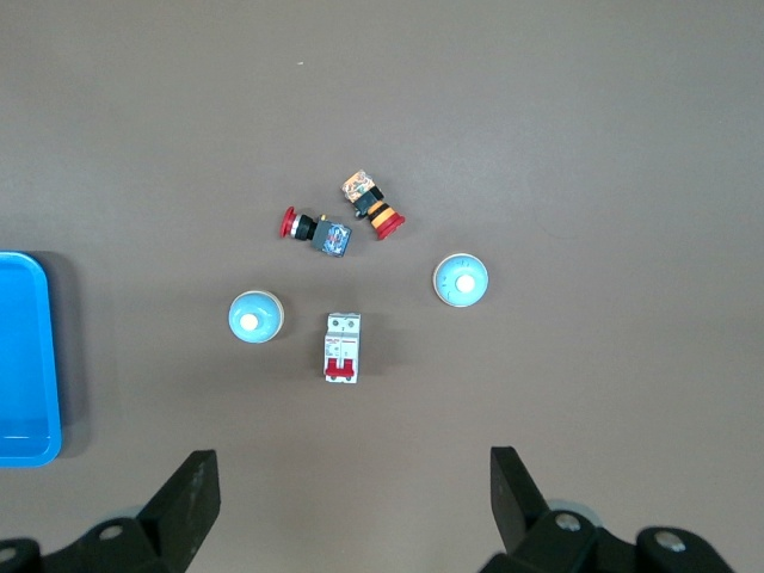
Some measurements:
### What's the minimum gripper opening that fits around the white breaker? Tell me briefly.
Maybe 3.6 centimetres.

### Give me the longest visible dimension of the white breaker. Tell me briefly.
7.7 centimetres or so.

